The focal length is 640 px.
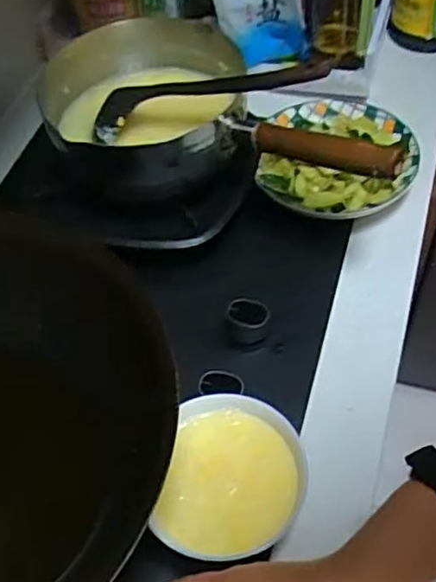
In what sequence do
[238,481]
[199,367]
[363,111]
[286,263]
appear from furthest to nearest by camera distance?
[363,111], [286,263], [199,367], [238,481]

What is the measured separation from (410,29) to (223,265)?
0.526 metres

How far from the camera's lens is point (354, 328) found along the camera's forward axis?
672mm

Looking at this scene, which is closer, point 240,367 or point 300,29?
point 240,367

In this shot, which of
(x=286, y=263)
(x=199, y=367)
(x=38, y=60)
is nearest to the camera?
(x=199, y=367)

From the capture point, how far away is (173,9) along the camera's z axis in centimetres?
94.5

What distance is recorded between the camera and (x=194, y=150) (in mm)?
654

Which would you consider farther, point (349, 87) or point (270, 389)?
point (349, 87)

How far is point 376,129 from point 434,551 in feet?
1.880

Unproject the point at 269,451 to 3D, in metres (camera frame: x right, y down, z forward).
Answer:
(0.043, 0.135, 0.524)

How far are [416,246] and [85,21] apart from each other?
602 mm

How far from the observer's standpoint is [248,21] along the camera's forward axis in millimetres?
881

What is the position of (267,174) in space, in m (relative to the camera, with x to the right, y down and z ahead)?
(0.059, -0.138, 0.773)

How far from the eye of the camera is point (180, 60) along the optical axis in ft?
2.612

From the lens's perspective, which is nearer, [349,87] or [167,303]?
[167,303]

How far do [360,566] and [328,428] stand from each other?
215 millimetres

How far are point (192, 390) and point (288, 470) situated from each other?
156 millimetres

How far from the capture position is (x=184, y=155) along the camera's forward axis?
65.7cm

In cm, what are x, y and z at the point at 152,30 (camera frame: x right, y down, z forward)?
(-7.5, -29.4, 75.3)

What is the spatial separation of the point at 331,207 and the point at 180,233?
0.573ft

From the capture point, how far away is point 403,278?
0.713 metres

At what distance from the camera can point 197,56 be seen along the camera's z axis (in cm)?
79.7

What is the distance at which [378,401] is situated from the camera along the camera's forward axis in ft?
2.036
